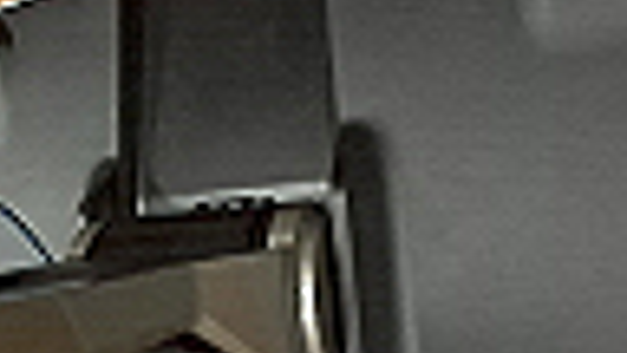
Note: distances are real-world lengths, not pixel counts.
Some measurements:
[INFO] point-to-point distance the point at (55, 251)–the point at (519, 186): 15 in.
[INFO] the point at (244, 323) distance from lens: 11 in.
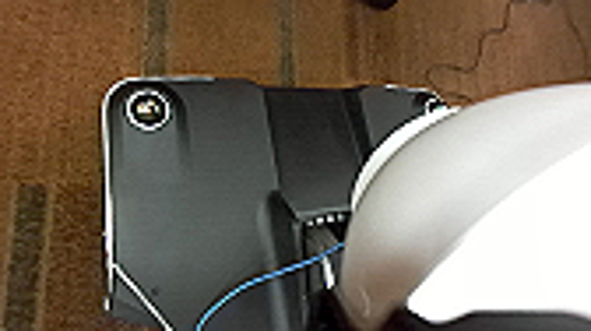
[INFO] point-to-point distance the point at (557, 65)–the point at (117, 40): 68 in.
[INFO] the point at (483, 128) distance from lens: 5 in.
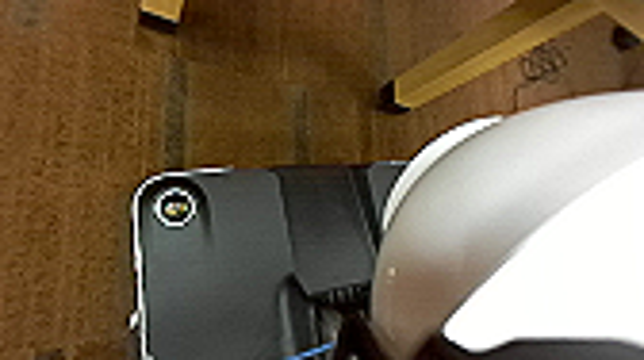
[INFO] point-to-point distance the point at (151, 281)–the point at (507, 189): 19 in.
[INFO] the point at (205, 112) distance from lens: 32 in.
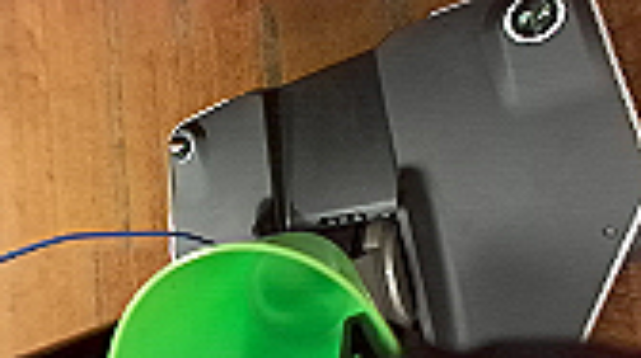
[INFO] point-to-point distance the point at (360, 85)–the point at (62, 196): 50 in.
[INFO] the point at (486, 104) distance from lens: 15 in.
